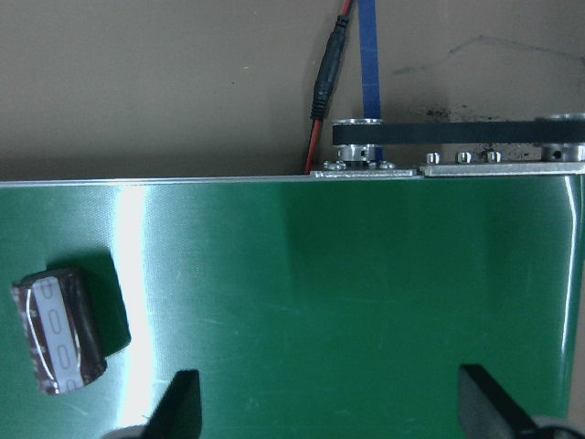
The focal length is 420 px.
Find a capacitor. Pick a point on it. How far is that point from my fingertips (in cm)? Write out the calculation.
Where the fingertips would meet: pixel (326, 375), depth ≈ 16.0 cm
Capacitor: pixel (57, 334), depth ≈ 20.0 cm
Ahead = object depth - fingertip depth = 20.0 - 16.0 = 4.0 cm
Right of the fingertips ≈ -12.5 cm
Down from the fingertips ≈ -0.4 cm
Distance = √(ahead² + right² + down²) = √(4.0² + (-12.5)² + (-0.4)²) = 13.1 cm
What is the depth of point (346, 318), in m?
0.204
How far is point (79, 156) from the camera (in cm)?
26.1
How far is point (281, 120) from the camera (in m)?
0.255
